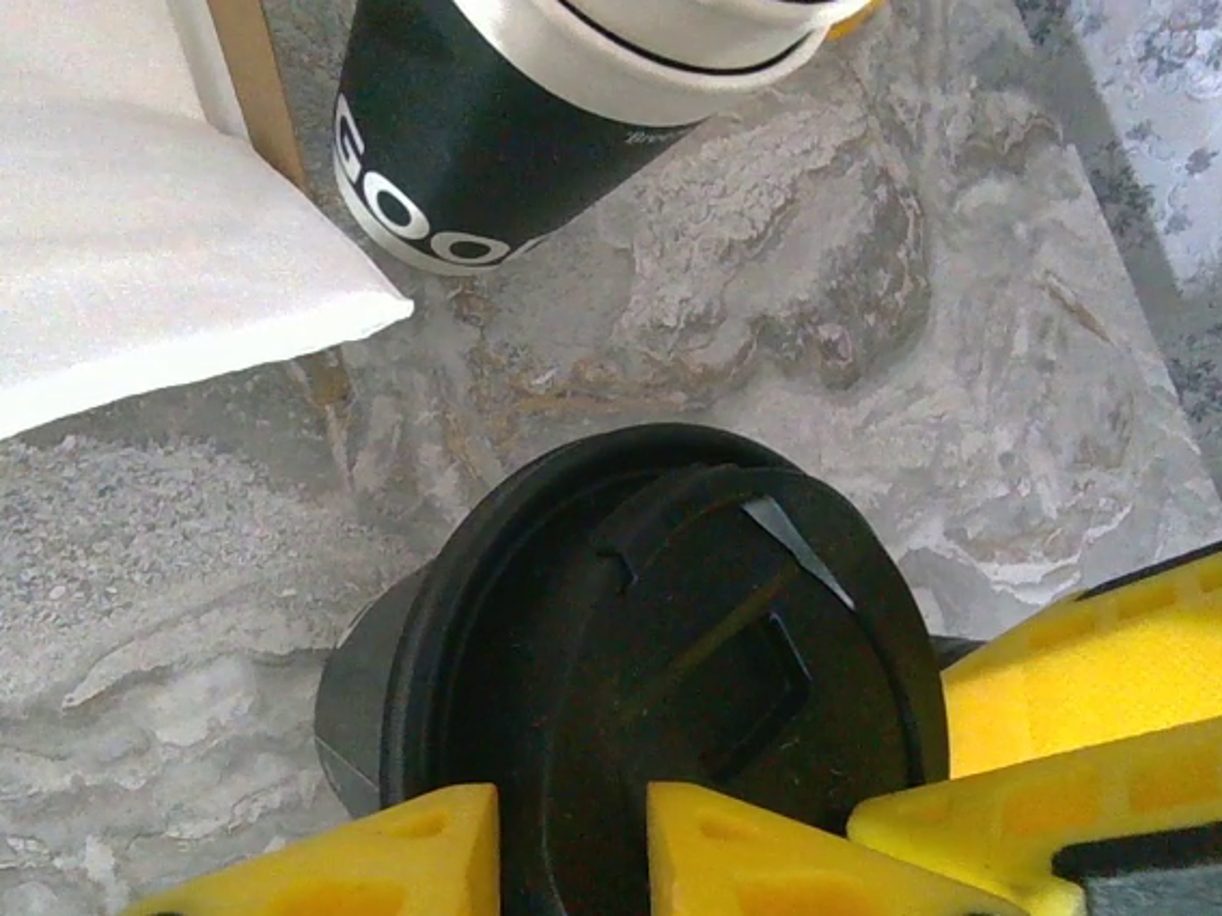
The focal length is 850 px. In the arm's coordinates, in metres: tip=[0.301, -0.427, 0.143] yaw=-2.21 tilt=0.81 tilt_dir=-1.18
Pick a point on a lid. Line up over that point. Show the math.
Lid: pixel (662, 606)
Going straight down, the gripper lands at: (567, 834)
Gap right in the image ~ 0.012 m
Gap up in the image ~ 0.025 m
Image right, in the arm's axes = (cos(yaw), sin(yaw)) = (cos(-2.21), sin(-2.21)) = (-0.597, -0.803)
Image up, in the arm's axes = (-sin(yaw), cos(yaw)) = (0.803, -0.597)
Move = gap right * image right + gap up * image up = 0.012 * (-0.597, -0.803) + 0.025 * (0.803, -0.597) = (0.013, -0.025) m
Target = tip + move = (0.301, -0.427) + (0.013, -0.025) = (0.314, -0.452) m
Length of the move = sqrt(0.013**2 + (-0.025)**2) = 0.028 m
Lined up to begin with (within 0.02 m)? 0.028 >= 0.02, so no
